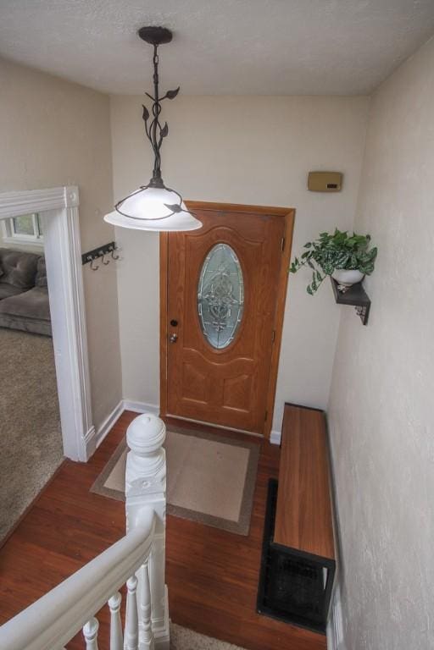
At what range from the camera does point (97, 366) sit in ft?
10.1

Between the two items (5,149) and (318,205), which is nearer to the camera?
(5,149)

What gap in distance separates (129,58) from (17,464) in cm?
284

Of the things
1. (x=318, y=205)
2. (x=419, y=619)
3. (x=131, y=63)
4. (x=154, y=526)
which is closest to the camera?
(x=419, y=619)

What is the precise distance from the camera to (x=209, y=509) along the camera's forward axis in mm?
2664

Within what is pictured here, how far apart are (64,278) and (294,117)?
1856mm

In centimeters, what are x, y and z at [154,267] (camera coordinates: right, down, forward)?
(-51, -47, 310)

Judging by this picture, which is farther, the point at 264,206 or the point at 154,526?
the point at 264,206

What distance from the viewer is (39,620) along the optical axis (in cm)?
70

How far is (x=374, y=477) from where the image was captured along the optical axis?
1479mm

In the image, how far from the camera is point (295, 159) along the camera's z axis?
8.41 feet

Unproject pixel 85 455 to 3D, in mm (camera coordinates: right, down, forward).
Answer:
(-1042, 1036, 2986)

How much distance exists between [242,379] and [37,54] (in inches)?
99.5

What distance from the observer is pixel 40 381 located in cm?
409

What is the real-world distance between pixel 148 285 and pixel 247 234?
36.8 inches

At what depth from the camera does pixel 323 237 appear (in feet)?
6.87

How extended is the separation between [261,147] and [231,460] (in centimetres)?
241

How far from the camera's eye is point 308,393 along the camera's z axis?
3119mm

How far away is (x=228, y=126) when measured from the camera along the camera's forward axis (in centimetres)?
261

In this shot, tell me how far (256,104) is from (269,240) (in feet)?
2.96

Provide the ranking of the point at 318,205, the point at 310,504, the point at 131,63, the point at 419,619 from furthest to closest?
the point at 318,205
the point at 310,504
the point at 131,63
the point at 419,619

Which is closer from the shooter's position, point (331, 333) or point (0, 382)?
point (331, 333)

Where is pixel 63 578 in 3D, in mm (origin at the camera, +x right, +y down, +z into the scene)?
(-872, 1439, 2141)
